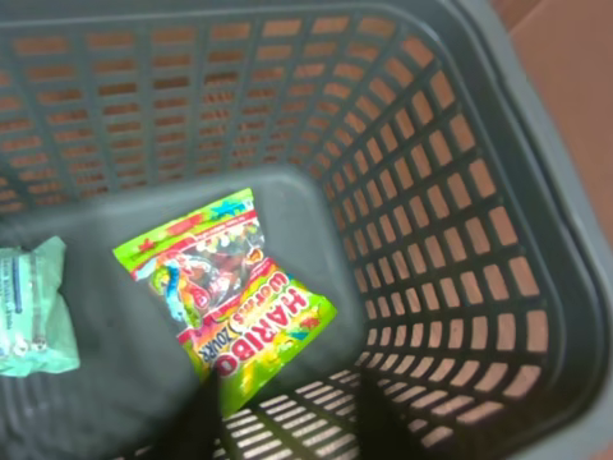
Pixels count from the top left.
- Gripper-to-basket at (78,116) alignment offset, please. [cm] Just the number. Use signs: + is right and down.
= (-14.3, -1.7)
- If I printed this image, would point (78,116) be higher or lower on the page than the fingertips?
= higher
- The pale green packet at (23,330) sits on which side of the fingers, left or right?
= left
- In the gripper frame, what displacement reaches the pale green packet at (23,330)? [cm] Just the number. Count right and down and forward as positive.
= (-20.7, 14.4, 18.9)
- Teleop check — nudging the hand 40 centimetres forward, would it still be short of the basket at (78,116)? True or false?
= false
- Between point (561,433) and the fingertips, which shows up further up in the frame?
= the fingertips
